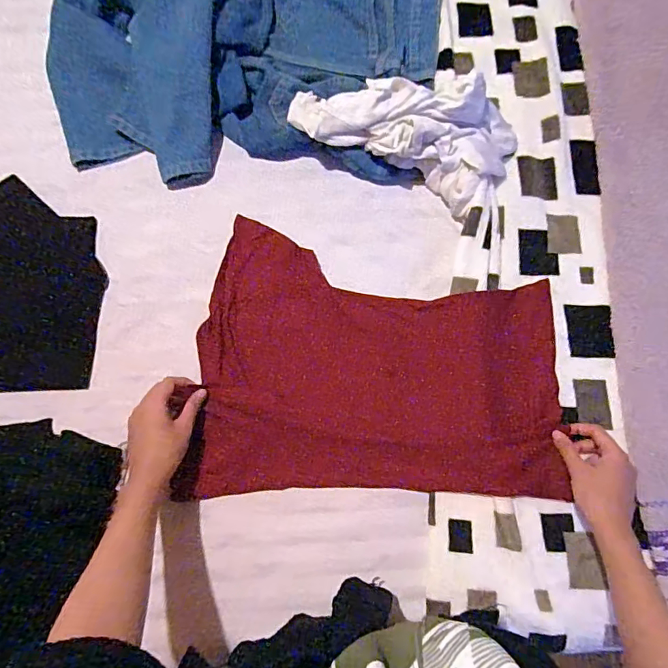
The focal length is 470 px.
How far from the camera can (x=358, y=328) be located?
22.71 inches

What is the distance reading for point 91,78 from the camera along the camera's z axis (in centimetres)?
63.3

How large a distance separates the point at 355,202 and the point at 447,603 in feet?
1.60

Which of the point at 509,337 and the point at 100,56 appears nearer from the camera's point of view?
the point at 509,337

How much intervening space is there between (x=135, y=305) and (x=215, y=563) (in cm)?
31.7

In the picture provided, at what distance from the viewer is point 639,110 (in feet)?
1.95

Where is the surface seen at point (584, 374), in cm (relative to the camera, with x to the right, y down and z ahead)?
(29.7, 4.8, 53.7)

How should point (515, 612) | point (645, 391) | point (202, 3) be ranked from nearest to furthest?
point (515, 612) < point (645, 391) < point (202, 3)

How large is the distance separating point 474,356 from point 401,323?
9.7 centimetres

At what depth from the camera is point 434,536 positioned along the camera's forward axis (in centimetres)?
50.3

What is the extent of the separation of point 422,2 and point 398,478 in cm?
63.7

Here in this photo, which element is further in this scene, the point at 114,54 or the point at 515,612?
the point at 114,54

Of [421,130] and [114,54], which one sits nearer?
[421,130]

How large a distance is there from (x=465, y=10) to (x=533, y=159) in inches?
9.78

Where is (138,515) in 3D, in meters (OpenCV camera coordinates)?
(-0.178, 0.166, 0.425)

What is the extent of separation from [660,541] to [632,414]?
0.452 feet

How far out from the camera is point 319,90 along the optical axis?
0.64m

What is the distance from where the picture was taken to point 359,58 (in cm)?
65.0

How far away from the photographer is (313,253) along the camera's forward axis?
598 mm

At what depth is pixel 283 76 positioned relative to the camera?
2.070 feet

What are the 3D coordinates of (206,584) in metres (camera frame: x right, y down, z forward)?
(-0.141, 0.280, 0.514)

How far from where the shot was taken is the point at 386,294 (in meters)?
0.58

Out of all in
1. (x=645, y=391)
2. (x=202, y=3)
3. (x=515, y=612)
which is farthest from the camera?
(x=202, y=3)
